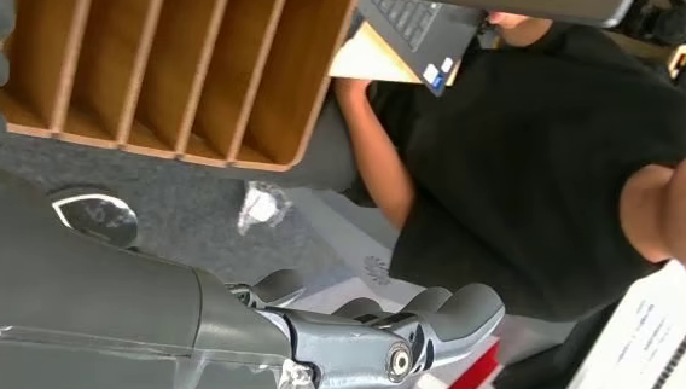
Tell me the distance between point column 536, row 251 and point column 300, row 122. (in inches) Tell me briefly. That's roughly 22.7 in.
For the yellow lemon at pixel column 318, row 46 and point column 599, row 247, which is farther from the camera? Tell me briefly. I can't see the yellow lemon here.
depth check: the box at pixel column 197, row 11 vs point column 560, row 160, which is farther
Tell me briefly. I'd go with point column 560, row 160.
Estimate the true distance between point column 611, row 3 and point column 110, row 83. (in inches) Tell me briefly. I get 9.1 in.
